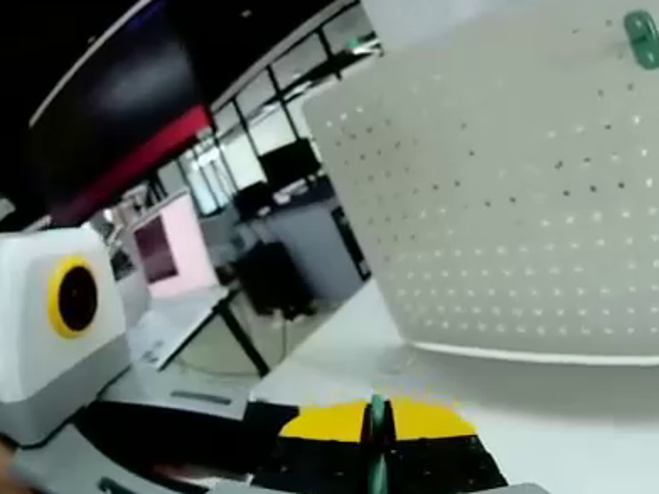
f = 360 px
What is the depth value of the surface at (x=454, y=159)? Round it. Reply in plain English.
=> In camera coordinates, the surface at (x=454, y=159) has a depth of 31 centimetres.
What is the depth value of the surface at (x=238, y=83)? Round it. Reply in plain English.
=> In camera coordinates, the surface at (x=238, y=83) has a depth of 464 centimetres.
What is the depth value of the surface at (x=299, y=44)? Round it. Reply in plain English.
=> In camera coordinates, the surface at (x=299, y=44) has a depth of 390 centimetres.
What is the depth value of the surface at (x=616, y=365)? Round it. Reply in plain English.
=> In camera coordinates, the surface at (x=616, y=365) has a depth of 28 centimetres.
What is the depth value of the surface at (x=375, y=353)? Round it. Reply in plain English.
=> In camera coordinates, the surface at (x=375, y=353) has a depth of 53 centimetres.
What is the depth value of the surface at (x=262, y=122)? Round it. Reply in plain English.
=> In camera coordinates, the surface at (x=262, y=122) has a depth of 490 centimetres.
